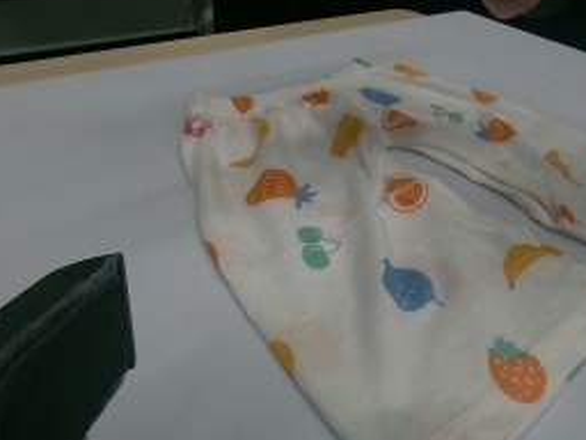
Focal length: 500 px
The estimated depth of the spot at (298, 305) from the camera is 213 millimetres.
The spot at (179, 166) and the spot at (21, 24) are 1709 millimetres apart.
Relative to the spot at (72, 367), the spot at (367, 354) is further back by 123 millimetres.
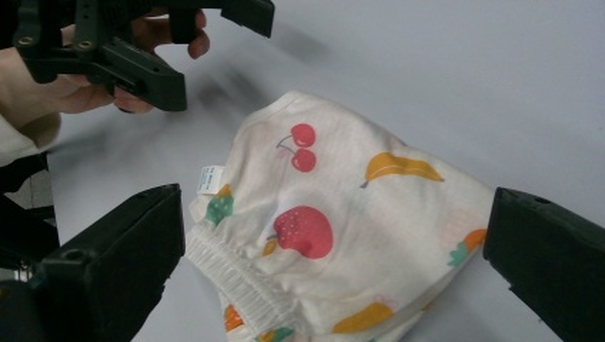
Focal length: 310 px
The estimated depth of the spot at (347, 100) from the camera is 227 millimetres.
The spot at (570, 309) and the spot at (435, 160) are 113 millimetres apart.
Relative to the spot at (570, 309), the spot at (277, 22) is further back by 243 millimetres.
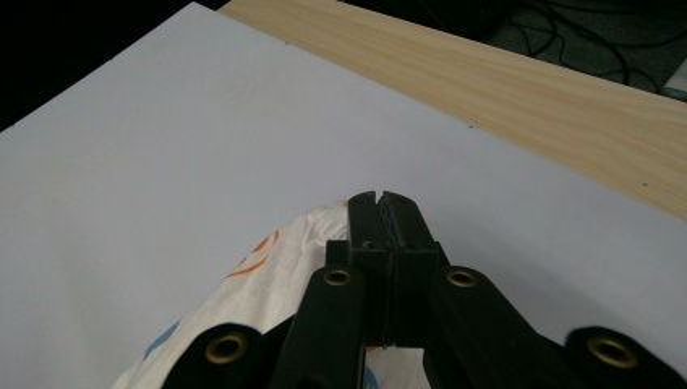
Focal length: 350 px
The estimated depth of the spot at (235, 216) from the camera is 231 millimetres.
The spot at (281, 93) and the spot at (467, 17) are 1153 millimetres apart.
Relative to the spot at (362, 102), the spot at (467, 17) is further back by 941 millimetres.
